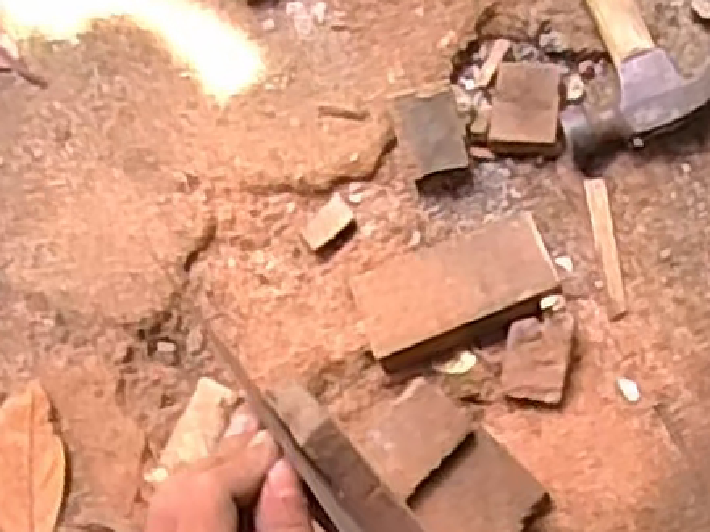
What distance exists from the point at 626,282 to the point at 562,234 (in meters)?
0.05

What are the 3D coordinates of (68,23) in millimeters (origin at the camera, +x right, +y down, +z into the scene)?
(-180, -153, 718)

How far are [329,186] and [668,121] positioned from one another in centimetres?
21.2

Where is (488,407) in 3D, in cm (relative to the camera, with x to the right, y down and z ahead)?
(8.1, 8.6, 66.0)

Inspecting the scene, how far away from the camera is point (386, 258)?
0.68 metres

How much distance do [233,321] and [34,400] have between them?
125mm

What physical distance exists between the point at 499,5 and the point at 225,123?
0.624 feet

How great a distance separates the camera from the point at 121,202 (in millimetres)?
690

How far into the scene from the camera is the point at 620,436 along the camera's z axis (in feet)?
2.11

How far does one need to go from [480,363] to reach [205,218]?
19.2 centimetres

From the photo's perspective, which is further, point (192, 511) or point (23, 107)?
point (23, 107)

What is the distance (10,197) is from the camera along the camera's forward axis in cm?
70.0

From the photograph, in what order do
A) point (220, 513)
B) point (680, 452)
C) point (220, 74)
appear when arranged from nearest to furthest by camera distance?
point (220, 513) < point (680, 452) < point (220, 74)

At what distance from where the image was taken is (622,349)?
65.8cm

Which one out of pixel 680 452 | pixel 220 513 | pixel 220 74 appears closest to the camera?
pixel 220 513

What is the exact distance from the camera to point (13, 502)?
660 mm

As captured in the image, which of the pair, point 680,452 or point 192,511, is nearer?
point 192,511

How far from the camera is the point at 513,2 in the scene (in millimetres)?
701

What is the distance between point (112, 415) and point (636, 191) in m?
0.35

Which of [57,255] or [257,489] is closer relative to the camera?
[257,489]

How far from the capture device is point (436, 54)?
2.294ft

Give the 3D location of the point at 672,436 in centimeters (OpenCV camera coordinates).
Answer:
(19.0, 10.2, 64.1)

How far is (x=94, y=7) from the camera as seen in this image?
72.0 centimetres
